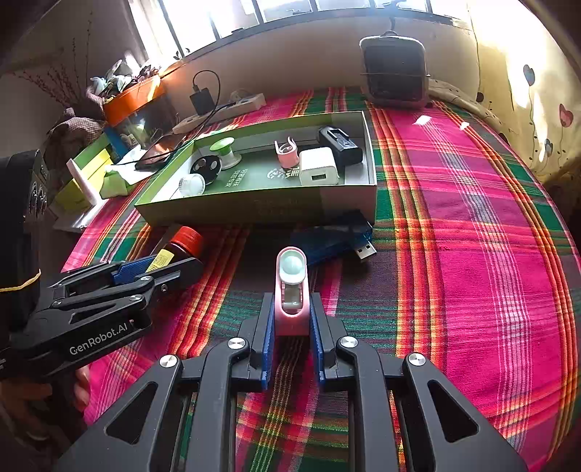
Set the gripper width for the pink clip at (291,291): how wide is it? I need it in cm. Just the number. 1.8
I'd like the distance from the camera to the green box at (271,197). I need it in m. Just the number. 0.158
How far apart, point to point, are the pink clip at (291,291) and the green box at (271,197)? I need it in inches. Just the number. 2.9
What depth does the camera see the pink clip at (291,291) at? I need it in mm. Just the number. 118
